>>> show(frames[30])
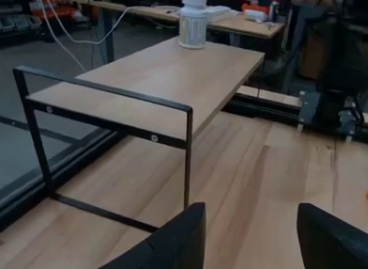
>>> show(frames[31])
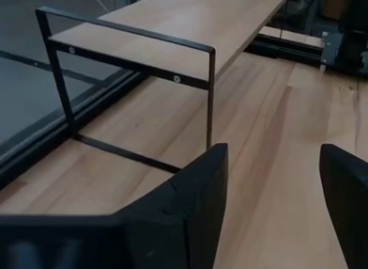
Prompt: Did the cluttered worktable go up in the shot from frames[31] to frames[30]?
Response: No.

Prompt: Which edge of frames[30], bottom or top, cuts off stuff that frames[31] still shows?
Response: Bottom.

